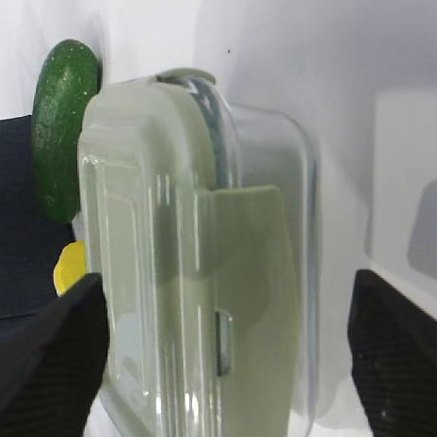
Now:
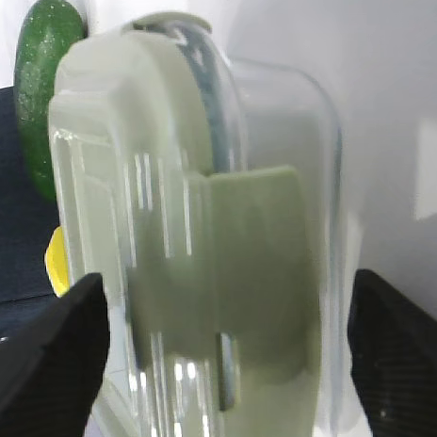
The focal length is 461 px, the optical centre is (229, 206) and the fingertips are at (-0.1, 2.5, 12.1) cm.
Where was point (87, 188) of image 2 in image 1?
[109, 203]
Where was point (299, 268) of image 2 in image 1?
[281, 266]
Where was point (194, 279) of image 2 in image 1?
[200, 271]
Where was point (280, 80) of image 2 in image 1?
[268, 122]
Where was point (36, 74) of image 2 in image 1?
[53, 107]
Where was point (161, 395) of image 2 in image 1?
[171, 366]
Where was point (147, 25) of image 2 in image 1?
[167, 78]
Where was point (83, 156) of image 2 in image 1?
[105, 177]
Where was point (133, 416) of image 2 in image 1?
[143, 395]
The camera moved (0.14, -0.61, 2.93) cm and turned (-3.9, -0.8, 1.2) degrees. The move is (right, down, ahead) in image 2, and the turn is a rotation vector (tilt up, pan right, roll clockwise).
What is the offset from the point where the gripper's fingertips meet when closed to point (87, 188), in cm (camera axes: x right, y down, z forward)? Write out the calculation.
Same point in image 1: (109, 203)
Lens distortion: small
With the camera's turn undone = (109, 203) rotated by (3.9, 0.8, -1.2) degrees = (115, 174)
Shift in x = 115 - 87 = 28 px
Pixels from centre = 115 - 229 = -114 px
Depth = (focal length * move right - pixels from centre * move ahead) / shift = (461 * 0.14 - (-114) * 2.93) / 28 = (64.54 - (-334.02)) / 28 = 398.56 / 28 = 14.2 cm
Right of the camera = (x - centre x) * depth / focal length = (87 - 229) * 14.2 / 461 = -4.4 cm
Down from the camera = (y - centre y) * depth / focal length = (188 - 206) * 14.2 / 461 = -0.6 cm
From the fingertips = (right, down, depth) - fingertips = (-4.4, -0.6, 14.2) - (-0.1, 2.5, 12.1) = (-4.3, -3.1, 2.1) cm
If I closed now, would that point be between the fingertips? no
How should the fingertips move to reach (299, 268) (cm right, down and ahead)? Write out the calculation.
Same point in image 1: (281, 266)
Lens distortion: small
With the camera's turn undone = (281, 266) rotated by (3.9, 0.8, -1.2) degrees = (288, 233)
Shift in y = 233 - 268 = -35 px
Pixels from centre = 233 - 206 = 27 px
Depth = (focal length * move down - pixels from centre * move ahead) / shift = (461 * (-0.61) - 27 * 2.93) / (-35) = (-281.21 - 79.11) / (-35) = -360.32 / (-35) = 10.3 cm
Right of the camera = (x - centre x) * depth / focal length = (299 - 229) * 10.3 / 461 = 1.6 cm
Down from the camera = (y - centre y) * depth / focal length = (268 - 206) * 10.3 / 461 = 1.4 cm
From the fingertips = (right, down, depth) - fingertips = (1.6, 1.4, 10.3) - (-0.1, 2.5, 12.1) = (1.7, -1.1, -1.8) cm
If I closed now, would that point be between the fingertips? no
